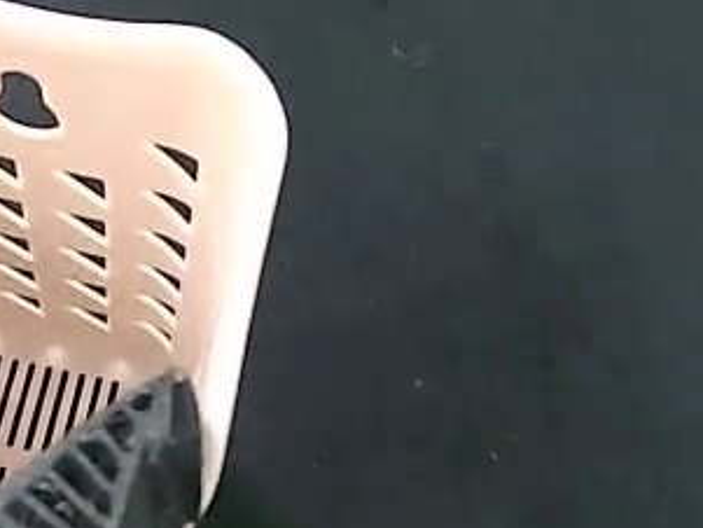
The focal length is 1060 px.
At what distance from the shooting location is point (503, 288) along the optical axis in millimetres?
296

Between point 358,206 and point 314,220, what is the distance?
0.53 inches

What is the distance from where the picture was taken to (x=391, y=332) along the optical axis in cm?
28.8

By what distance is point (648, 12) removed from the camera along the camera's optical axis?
33.3cm

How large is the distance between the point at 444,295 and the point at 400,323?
15 millimetres

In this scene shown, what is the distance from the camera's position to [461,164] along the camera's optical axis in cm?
30.8

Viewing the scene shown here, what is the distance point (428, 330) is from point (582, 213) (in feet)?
0.19

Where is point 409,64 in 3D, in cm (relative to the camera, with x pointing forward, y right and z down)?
(31.7, 1.7, -5.9)

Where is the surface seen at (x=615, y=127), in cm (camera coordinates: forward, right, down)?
(31.8, 7.7, -4.0)

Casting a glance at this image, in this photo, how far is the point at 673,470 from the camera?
0.934 feet

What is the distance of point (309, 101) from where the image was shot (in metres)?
0.31

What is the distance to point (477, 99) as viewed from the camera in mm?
316

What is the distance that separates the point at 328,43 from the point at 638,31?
0.10 metres

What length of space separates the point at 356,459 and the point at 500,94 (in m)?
0.12

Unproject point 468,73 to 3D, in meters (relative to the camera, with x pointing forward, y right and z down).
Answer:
(0.318, 0.035, -0.057)

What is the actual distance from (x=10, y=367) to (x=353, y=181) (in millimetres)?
111

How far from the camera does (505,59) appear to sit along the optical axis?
1.055 ft

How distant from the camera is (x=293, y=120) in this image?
30.6 centimetres
